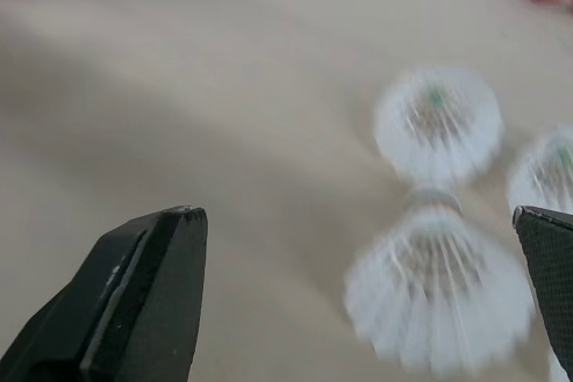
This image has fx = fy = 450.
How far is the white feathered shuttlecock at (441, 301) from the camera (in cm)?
17.7
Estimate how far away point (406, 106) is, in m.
0.281
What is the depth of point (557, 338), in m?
0.086
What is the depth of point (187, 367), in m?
0.080
